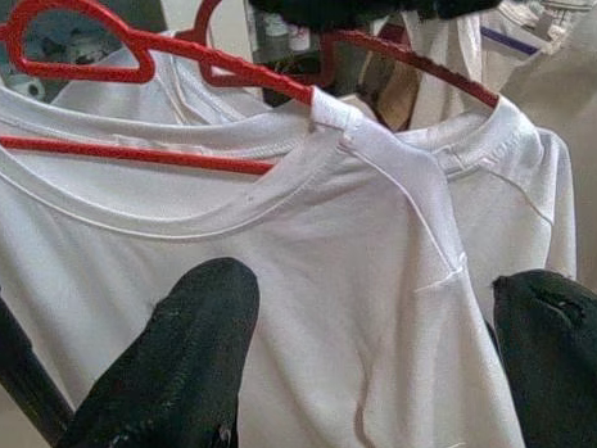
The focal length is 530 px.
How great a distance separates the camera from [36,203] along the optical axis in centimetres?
33.8

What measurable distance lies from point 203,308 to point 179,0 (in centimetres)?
82.3

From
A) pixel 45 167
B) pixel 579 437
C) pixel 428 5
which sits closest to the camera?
pixel 579 437

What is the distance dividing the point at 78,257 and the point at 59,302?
0.047 meters

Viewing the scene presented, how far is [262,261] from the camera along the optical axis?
1.048 ft

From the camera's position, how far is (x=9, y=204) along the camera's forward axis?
341 millimetres

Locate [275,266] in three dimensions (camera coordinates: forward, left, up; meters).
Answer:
(0.319, 0.014, -0.026)

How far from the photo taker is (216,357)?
0.078 metres

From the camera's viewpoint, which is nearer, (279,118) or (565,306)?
(565,306)

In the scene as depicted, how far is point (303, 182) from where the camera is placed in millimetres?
277

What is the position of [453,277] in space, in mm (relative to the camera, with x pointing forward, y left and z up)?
(281, -85, -30)

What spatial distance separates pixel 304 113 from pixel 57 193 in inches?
6.70

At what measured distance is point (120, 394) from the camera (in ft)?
0.213

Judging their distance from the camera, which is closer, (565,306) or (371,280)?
(565,306)

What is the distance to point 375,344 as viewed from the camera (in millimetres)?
342

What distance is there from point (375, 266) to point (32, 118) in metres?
0.211

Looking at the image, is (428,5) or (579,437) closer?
(579,437)

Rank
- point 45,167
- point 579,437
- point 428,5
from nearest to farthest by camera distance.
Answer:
point 579,437
point 428,5
point 45,167

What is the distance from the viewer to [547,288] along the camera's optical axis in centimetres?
8.3

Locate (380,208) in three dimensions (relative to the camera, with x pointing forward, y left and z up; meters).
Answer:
(0.275, -0.044, 0.008)

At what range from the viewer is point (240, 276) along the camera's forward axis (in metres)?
0.098

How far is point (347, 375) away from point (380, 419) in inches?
1.52

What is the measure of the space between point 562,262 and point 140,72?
0.982 ft
